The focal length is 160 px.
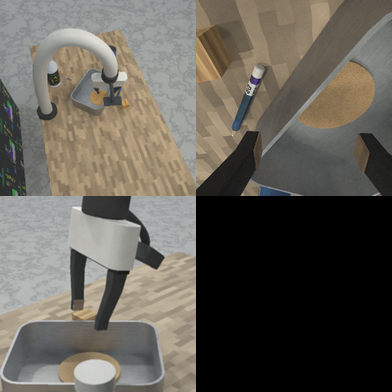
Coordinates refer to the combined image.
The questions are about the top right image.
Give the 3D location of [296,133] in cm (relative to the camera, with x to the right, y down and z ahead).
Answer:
(0.4, 4.6, 20.9)

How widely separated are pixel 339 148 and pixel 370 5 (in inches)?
7.40

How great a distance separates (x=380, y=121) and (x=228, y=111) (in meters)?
0.18

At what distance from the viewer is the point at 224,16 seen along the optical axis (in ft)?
0.41

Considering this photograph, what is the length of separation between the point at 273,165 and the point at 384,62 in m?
0.16

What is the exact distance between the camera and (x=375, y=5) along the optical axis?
0.08 m

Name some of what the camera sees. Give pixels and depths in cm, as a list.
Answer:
- bin [386,117]: 19.4 cm
- block [197,55]: 11.2 cm
- pencil [247,97]: 16.4 cm
- coaster [341,98]: 17.0 cm

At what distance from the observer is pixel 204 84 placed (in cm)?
16.4

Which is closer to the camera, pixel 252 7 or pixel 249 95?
pixel 252 7

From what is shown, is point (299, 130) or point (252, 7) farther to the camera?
point (299, 130)

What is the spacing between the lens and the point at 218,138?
218mm

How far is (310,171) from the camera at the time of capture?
0.22 meters

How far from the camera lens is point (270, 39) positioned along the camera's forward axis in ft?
0.45

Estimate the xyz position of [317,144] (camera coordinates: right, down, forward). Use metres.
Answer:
(0.032, 0.064, 0.224)

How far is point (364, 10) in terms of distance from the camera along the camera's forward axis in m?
0.09

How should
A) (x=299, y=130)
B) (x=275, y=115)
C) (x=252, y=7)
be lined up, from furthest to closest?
(x=299, y=130) → (x=275, y=115) → (x=252, y=7)

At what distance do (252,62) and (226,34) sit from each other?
3.1 cm

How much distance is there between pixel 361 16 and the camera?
8.8 cm
